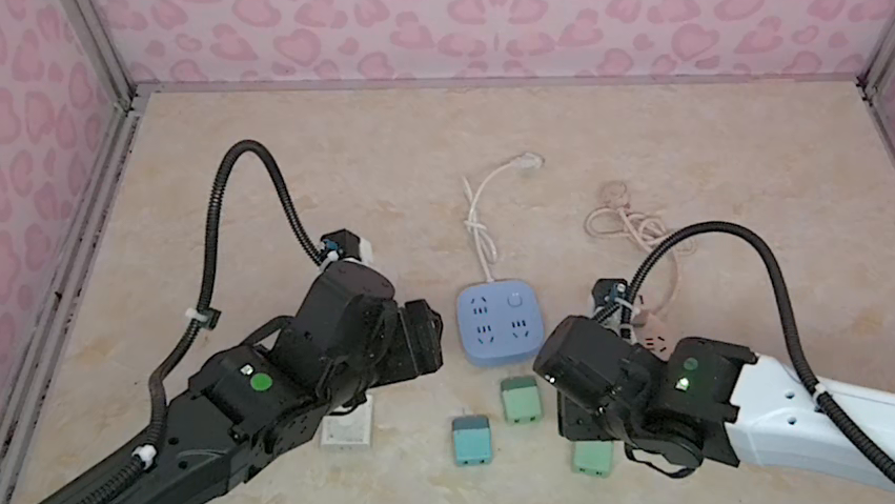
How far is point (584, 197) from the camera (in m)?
1.095
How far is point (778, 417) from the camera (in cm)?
52.6
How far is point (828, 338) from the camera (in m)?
0.954
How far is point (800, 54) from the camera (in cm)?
123.5
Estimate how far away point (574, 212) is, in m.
1.078
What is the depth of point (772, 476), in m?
0.534
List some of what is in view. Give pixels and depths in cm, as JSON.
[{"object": "teal plug adapter", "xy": [473, 439], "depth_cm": 86.2}, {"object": "white power strip cable", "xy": [527, 161], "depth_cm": 111.2}]
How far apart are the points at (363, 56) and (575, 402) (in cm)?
73.6
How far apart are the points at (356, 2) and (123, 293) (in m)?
0.511
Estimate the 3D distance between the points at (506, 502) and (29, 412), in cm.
56.6
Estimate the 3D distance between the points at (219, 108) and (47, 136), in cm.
24.1
